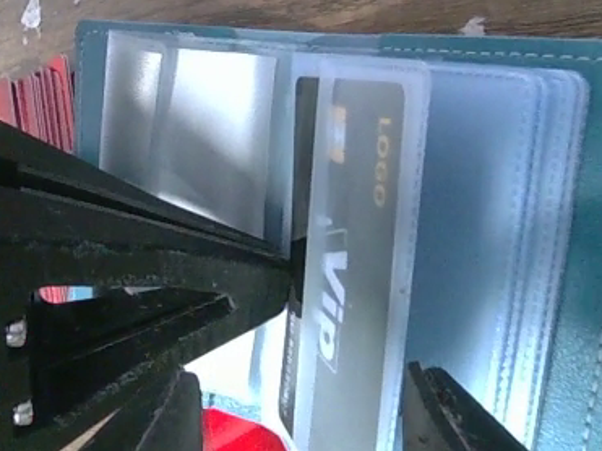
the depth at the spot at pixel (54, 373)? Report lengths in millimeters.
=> 143 mm.
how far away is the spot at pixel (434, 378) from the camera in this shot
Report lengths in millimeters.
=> 89 mm.
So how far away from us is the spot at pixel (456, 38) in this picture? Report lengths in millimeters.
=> 119 mm.
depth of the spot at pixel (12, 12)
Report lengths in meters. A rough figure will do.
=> 0.24 m.
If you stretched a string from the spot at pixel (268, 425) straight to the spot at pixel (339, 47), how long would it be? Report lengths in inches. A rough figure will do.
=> 4 in.
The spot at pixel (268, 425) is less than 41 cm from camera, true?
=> Yes.
